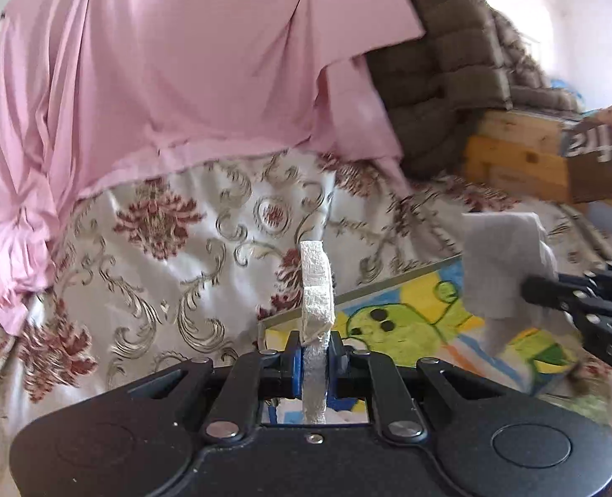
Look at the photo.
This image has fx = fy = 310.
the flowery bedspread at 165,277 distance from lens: 39.9 centimeters.
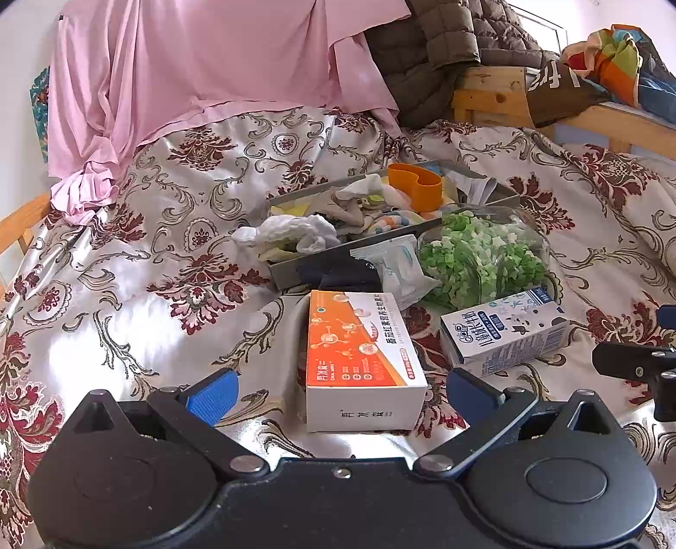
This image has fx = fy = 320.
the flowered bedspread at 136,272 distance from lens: 37.7 centimeters.
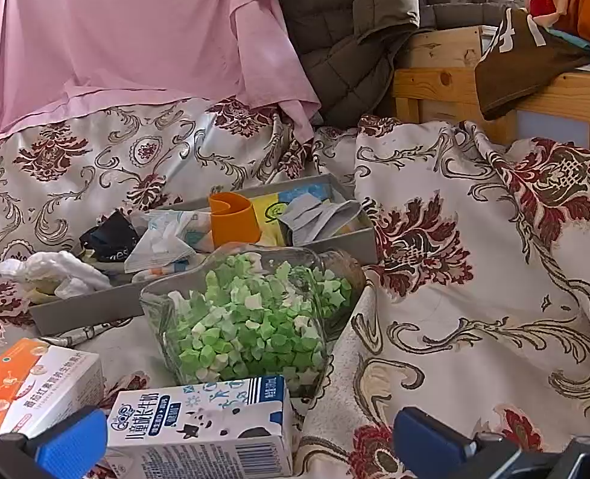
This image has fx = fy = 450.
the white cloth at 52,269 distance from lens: 36.4 centimeters.
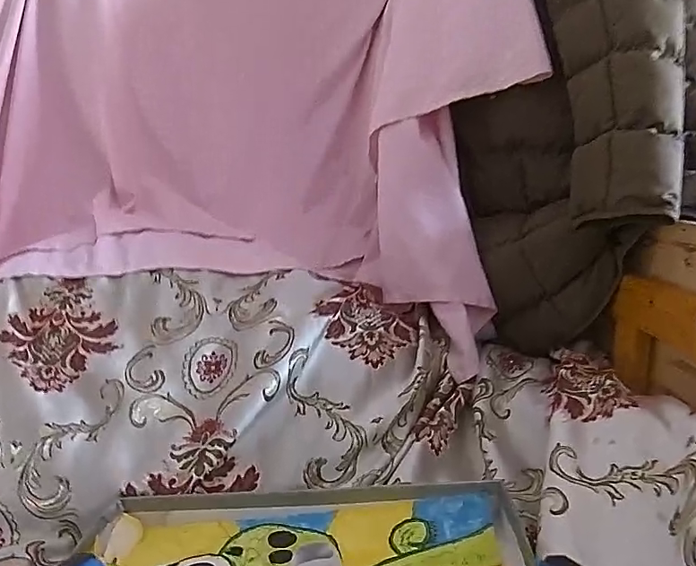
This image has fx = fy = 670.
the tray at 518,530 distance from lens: 45.7 centimeters.
